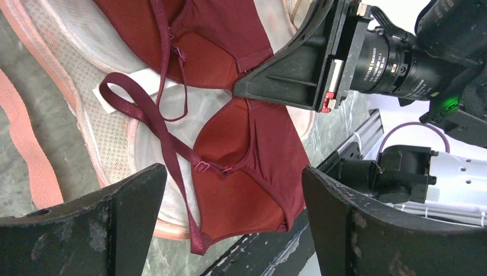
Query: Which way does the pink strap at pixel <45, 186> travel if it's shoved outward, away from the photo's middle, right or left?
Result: left
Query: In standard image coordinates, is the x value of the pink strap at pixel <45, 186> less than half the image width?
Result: yes
